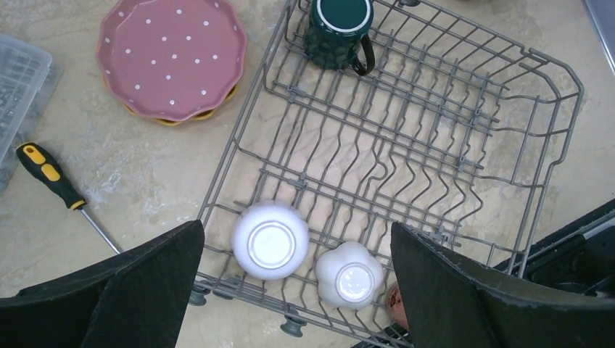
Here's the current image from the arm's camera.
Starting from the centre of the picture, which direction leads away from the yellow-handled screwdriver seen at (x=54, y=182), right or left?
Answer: right
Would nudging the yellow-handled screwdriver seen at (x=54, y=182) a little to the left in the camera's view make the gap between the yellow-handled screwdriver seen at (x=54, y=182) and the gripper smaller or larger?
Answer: larger
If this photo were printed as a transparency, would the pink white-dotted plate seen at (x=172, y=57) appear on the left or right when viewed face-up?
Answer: left
